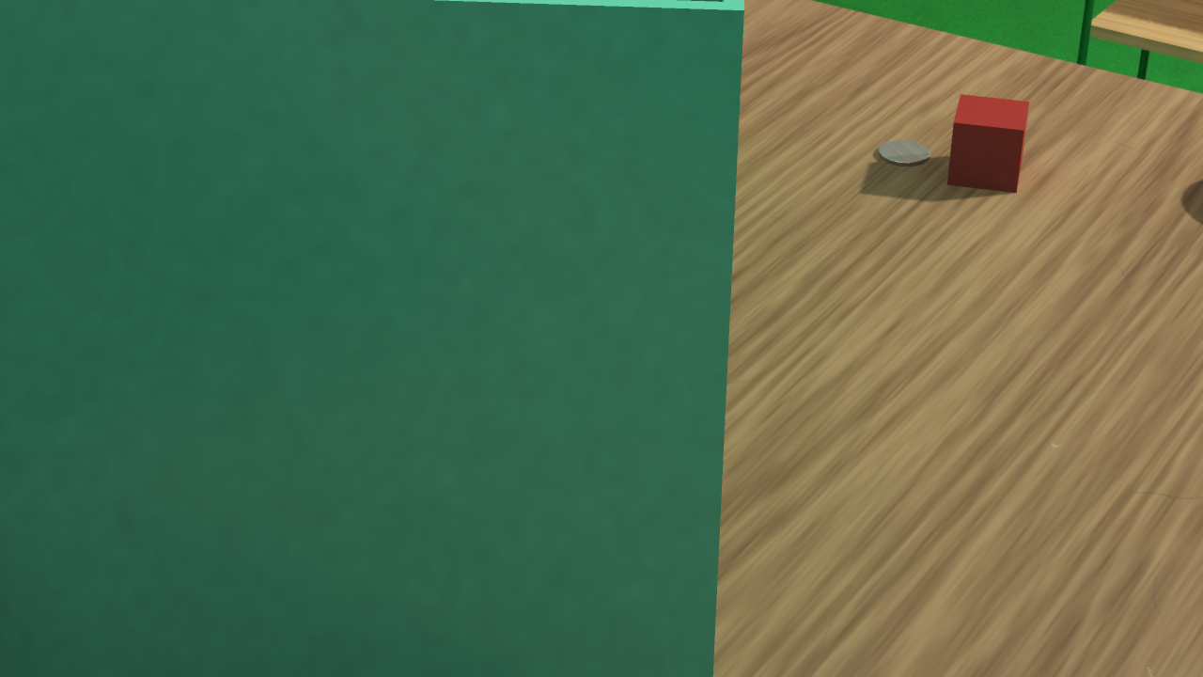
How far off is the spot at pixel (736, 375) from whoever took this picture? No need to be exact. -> 77 centimeters
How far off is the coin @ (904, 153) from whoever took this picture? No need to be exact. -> 92 centimeters
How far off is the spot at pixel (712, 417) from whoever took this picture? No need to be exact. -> 54 centimeters
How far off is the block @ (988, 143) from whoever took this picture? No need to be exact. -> 88 centimeters
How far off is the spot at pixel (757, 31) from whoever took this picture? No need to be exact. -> 103 centimeters
